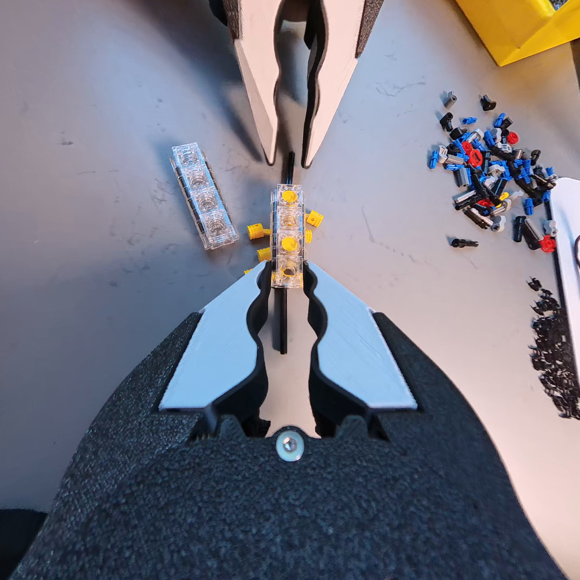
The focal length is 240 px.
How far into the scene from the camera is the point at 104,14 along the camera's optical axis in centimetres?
17.9

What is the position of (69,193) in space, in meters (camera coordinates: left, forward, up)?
(0.140, 0.154, 0.061)

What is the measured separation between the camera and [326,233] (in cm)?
18.7

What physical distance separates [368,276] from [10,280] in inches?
8.88

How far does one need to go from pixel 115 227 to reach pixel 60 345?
0.076 metres

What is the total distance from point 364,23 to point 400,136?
0.334ft

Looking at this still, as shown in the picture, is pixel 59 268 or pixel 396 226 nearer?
pixel 59 268

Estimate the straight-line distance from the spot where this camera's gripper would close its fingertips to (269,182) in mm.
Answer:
76

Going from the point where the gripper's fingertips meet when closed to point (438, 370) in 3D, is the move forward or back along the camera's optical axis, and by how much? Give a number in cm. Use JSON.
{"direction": "back", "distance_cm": 8.0}

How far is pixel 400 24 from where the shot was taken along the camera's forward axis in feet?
0.802

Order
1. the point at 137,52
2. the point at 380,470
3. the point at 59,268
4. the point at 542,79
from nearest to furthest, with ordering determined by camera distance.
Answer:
1. the point at 380,470
2. the point at 59,268
3. the point at 137,52
4. the point at 542,79

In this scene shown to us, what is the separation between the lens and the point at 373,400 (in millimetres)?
65

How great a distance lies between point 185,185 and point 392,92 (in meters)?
0.212

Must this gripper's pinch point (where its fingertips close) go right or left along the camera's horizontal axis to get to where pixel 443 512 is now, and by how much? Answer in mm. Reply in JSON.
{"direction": "right", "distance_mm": 27}

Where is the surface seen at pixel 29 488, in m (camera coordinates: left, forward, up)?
(0.134, 0.125, -0.102)

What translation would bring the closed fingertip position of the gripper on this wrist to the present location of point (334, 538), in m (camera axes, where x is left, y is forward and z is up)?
(-0.007, -0.113, -0.055)

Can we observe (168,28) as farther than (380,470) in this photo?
Yes

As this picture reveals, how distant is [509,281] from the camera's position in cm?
21.5

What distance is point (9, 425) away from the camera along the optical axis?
5.02 inches

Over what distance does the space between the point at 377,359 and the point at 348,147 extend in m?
0.193

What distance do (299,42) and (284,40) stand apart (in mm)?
13

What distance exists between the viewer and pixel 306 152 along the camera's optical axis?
173 mm

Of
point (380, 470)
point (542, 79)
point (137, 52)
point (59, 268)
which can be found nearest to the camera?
point (380, 470)

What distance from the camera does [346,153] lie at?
20.4 centimetres

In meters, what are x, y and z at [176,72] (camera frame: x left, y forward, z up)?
(0.085, 0.184, 0.164)

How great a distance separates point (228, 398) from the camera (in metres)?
0.065

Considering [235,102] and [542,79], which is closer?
[235,102]
